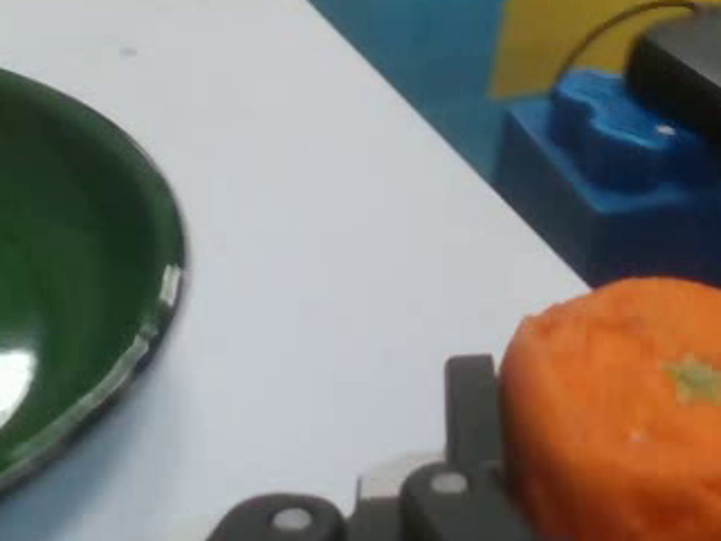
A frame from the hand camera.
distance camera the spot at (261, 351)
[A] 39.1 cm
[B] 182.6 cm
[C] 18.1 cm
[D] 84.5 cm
[A] 39.1 cm
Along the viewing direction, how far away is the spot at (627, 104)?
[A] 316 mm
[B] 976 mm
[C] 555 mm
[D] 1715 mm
[B] 976 mm
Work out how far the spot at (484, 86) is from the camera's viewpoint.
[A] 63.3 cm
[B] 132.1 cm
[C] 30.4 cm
[B] 132.1 cm
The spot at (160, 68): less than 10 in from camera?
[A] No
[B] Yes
[A] No
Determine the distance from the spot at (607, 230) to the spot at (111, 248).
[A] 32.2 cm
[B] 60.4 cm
[B] 60.4 cm
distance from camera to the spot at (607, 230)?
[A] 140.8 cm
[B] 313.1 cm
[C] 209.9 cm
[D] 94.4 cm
[D] 94.4 cm
